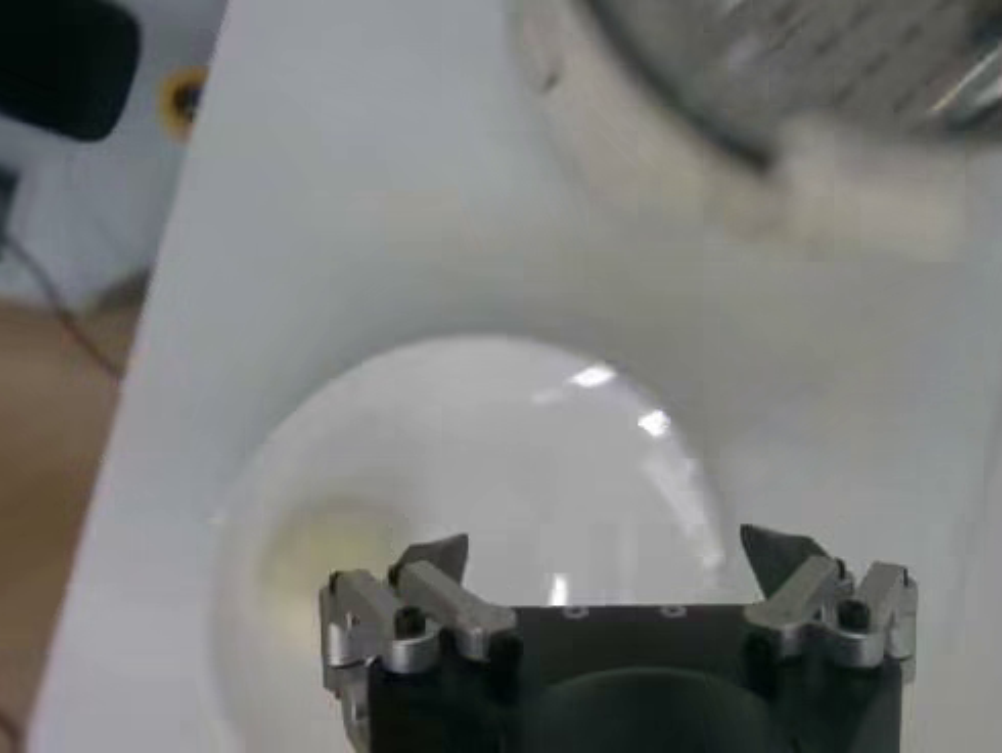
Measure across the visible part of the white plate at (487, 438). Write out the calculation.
Actual span ≈ 29.1 cm
Opposite edges: (213, 610), (677, 432)
Span in the image = √((677 − 213)² + (610 − 432)²) = 497 px
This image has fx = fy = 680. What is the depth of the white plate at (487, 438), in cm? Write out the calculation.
Distance from the camera = focal length × actual span ÷ span in the image = 680 × 29.1 ÷ 497 = 39.8 cm
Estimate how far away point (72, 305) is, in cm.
89.9
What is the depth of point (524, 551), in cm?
43.3
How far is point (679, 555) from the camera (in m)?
0.447
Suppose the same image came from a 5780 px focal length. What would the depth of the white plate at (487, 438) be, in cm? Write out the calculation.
Distance from the camera = focal length × actual span ÷ span in the image = 5780 × 29.1 ÷ 497 = 338.4 cm
